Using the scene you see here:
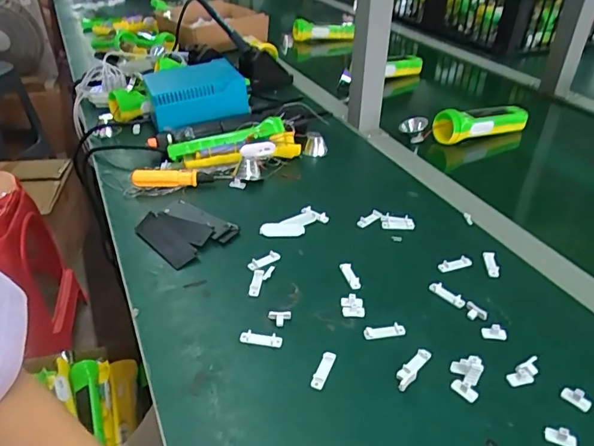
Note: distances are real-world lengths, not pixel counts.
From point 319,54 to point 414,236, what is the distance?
0.92 meters

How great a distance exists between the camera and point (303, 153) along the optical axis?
736 mm

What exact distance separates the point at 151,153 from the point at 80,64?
2.068 feet

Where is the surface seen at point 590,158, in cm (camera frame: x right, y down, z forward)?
(58.8, -12.9, 96.2)

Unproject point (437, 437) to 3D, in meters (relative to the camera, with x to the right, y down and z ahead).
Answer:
(0.104, 0.159, 0.356)

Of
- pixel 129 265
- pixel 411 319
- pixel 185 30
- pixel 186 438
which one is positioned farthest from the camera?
pixel 185 30

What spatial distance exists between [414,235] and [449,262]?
0.209ft

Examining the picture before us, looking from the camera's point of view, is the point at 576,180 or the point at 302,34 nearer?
the point at 576,180

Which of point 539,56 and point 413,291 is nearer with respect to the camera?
point 413,291

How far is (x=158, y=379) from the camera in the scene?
15.58 inches

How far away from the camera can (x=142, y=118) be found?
79.2cm

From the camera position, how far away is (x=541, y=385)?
39.2 cm

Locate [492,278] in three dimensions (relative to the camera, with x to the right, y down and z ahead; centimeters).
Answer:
(20.5, 5.8, 50.2)

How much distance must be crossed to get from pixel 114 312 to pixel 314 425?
1.55 metres

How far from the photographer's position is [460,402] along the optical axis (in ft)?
1.24

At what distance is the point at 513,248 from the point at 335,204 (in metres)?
0.22

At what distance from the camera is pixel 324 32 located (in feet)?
4.24

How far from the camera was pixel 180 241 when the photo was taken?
1.747 feet

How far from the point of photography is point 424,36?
1.56m

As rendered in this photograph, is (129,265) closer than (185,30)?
Yes

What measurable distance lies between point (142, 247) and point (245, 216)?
0.408ft

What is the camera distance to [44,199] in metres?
1.60

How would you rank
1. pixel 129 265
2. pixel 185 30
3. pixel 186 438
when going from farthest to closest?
pixel 185 30 → pixel 129 265 → pixel 186 438
